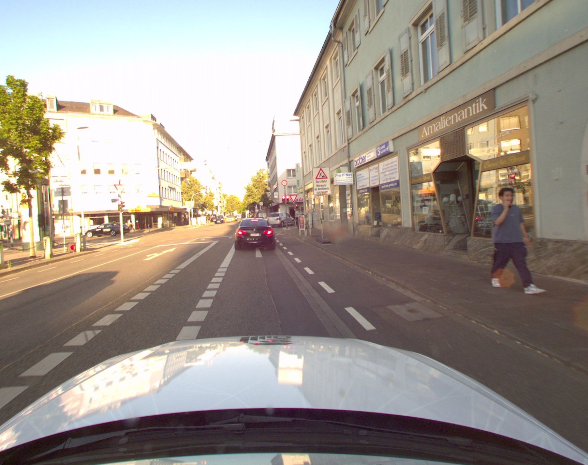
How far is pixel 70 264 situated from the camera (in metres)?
12.5

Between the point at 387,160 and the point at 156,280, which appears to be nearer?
the point at 156,280

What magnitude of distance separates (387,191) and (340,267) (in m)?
7.21

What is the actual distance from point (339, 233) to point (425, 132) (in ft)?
34.3

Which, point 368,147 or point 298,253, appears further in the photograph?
point 368,147

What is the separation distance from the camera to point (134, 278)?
7971 millimetres

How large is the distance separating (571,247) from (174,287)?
7.36m

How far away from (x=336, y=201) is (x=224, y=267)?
1203 cm

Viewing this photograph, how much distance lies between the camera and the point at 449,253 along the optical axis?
359 inches

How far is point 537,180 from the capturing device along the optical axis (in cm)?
638

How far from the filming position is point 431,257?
8.96m

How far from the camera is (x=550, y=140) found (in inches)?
238

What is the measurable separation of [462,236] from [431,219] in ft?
6.25

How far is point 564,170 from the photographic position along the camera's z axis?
5.89 metres

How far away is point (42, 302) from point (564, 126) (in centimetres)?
982

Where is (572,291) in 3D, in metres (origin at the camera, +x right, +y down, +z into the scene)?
(4.20, 0.86, 5.33)

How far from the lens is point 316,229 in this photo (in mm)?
24692

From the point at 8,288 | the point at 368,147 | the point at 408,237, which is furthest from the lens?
the point at 368,147

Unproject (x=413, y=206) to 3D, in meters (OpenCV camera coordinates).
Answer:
(3.97, -0.89, 11.07)

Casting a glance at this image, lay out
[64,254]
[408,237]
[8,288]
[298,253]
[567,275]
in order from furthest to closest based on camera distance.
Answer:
[64,254]
[298,253]
[408,237]
[8,288]
[567,275]

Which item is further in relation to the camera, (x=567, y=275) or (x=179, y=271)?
(x=179, y=271)

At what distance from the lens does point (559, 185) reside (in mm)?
5983

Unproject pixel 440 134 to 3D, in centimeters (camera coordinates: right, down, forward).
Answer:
(403, -270, 912)
